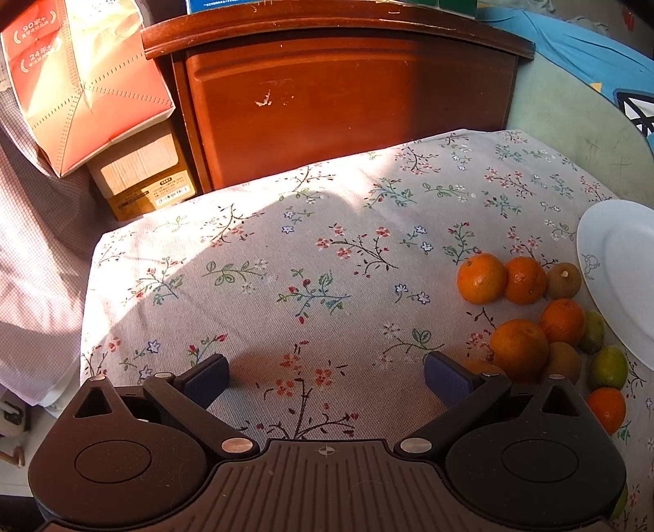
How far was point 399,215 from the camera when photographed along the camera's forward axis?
0.779ft

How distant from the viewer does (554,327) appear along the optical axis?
0.143m

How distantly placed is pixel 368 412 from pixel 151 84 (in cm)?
34.7

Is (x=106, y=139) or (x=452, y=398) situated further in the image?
(x=106, y=139)

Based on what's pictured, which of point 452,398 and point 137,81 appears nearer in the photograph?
point 452,398

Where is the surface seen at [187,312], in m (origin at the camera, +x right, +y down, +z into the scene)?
(-0.088, 0.018, 0.177)

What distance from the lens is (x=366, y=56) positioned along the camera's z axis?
9.43 inches

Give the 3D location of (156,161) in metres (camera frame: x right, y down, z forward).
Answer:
(-0.222, -0.158, 0.329)

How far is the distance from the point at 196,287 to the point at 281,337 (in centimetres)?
7.2

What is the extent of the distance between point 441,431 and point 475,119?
1.422 feet

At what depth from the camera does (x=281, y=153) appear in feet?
0.935

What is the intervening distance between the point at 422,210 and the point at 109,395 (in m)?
0.246

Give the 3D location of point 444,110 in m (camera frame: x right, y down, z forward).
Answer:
(0.148, -0.219, 0.323)

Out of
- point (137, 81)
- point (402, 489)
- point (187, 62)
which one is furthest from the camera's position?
point (137, 81)

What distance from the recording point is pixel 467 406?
0.246ft

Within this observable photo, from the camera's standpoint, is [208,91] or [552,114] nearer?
[208,91]

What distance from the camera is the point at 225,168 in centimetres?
27.2

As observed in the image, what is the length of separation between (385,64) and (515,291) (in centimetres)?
25.3

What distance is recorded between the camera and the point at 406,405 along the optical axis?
0.139m

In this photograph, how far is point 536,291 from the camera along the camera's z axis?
162 millimetres

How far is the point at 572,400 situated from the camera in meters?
0.066

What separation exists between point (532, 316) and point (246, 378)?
181 millimetres

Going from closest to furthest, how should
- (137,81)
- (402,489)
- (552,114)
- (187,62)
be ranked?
(402,489) < (187,62) < (137,81) < (552,114)
